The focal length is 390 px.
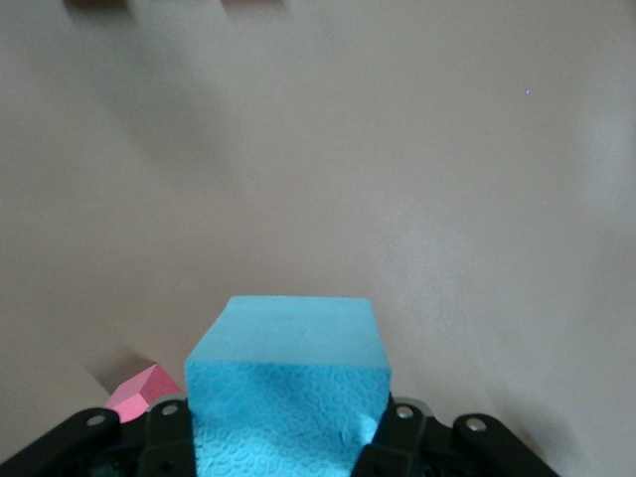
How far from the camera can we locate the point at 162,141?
40.5 cm

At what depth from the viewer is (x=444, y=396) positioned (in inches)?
20.35

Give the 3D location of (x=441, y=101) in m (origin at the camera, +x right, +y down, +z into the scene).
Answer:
(0.131, -0.153, 0.416)

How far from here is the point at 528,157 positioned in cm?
43.9

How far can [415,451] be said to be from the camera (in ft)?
0.305

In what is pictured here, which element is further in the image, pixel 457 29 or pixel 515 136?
pixel 515 136

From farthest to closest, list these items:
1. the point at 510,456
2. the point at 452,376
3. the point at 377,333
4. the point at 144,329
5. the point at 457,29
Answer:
the point at 452,376, the point at 144,329, the point at 457,29, the point at 377,333, the point at 510,456

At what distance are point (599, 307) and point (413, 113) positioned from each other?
35.6 cm

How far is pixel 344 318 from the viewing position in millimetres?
137

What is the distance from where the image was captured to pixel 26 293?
43.7 cm

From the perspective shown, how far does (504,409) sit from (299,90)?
496 millimetres

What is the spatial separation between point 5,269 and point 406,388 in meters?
0.502

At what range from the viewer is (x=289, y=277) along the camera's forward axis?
456mm

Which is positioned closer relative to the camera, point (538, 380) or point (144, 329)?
point (144, 329)

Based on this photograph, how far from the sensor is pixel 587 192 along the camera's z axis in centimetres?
45.5

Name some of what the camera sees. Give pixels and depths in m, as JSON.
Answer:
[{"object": "light blue block", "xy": [287, 387], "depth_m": 0.105}]

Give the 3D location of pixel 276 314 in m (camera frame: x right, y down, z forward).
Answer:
(-0.016, 0.026, 0.138)

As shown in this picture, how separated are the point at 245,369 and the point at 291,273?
1.150 ft
